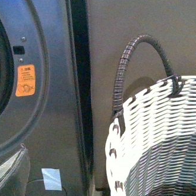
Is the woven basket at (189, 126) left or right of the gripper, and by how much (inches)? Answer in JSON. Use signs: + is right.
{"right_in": 6}
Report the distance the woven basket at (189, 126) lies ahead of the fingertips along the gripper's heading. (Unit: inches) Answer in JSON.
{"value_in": 10}
